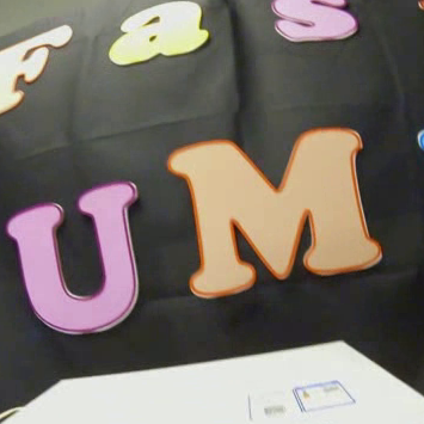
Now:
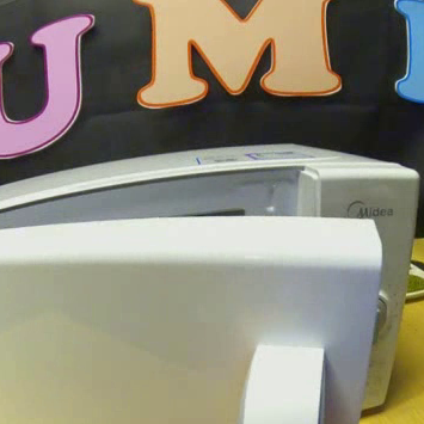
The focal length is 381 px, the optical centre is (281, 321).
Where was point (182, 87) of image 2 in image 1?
[230, 274]
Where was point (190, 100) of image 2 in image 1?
[240, 288]
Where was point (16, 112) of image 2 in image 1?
[76, 286]
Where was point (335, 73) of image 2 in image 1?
[373, 240]
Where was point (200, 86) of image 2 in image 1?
[247, 272]
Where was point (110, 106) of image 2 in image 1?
[166, 290]
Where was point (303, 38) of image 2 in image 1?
[338, 204]
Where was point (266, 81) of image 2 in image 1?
[309, 260]
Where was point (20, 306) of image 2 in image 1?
out of view
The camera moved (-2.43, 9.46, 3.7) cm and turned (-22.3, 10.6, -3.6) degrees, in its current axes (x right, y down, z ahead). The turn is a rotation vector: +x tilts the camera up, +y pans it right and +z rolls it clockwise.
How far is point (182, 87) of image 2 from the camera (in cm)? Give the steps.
Same point in image 1: (230, 274)
Lens distortion: too large to triangulate
Estimated depth ≈ 52.0 cm
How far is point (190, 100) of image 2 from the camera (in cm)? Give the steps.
Same point in image 1: (240, 288)
Lens distortion: too large to triangulate
Estimated depth ≈ 53.8 cm
